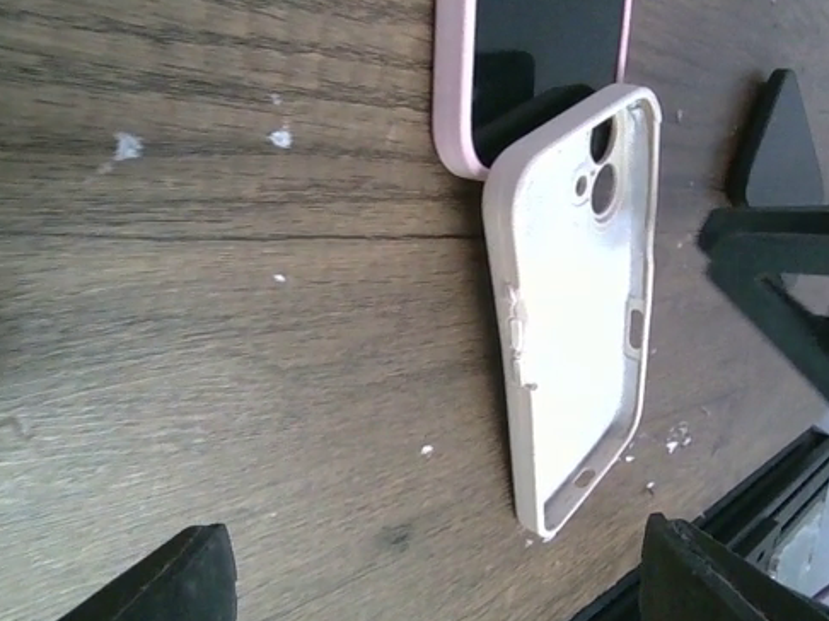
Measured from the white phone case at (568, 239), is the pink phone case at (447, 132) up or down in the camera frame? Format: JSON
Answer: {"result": "up"}
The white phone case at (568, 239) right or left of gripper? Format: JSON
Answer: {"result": "right"}
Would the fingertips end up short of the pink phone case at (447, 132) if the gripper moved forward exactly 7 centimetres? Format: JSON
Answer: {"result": true}
